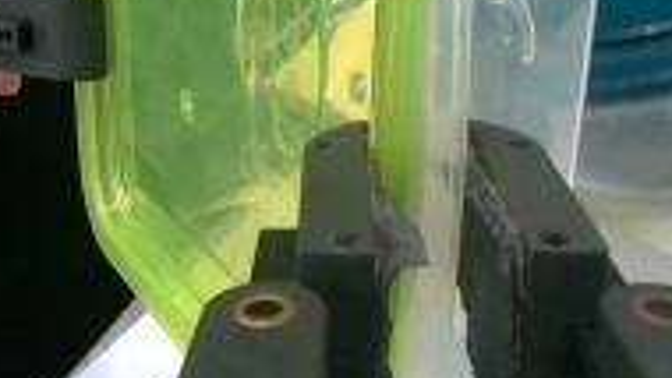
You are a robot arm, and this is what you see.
Operator: Guess how far the point at (54, 65) is from the lens. I need it in mm. Digits only.
Robot: 205
Operator: Is the point at (390, 86) out past 50 millimeters from the camera? True or false?
Robot: True
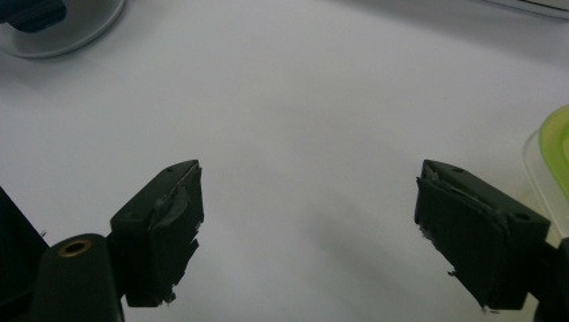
Operator: Guess how far the point at (226, 277) is from the lens. I need it in mm. Digits only.
Robot: 149
Operator: Is the point at (134, 153) out past 81 millimeters from the camera? True or false?
Robot: True
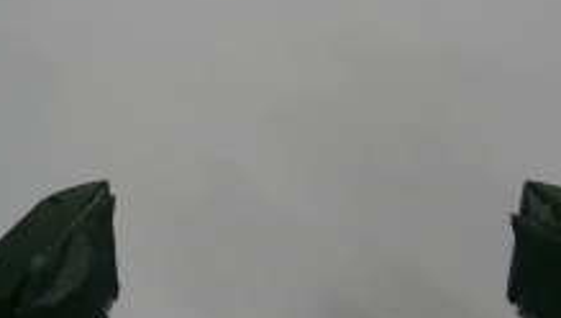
Operator: Guess how far the point at (149, 250) is from the lens. I need it in mm. Digits only.
Robot: 178
Operator: Is the point at (313, 191) out past 300 millimeters from the camera? True or false?
Robot: False
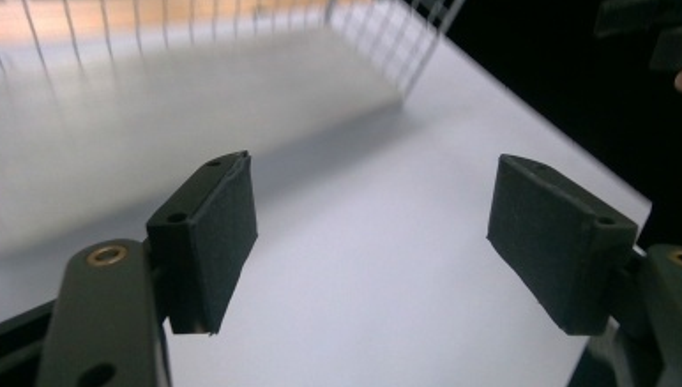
Operator: Guess how far the point at (78, 228) is from the lens. I need it in mm. Digits only.
Robot: 247
Operator: Is the point at (272, 370) out past 200 millimeters from the camera? True or false?
Robot: True
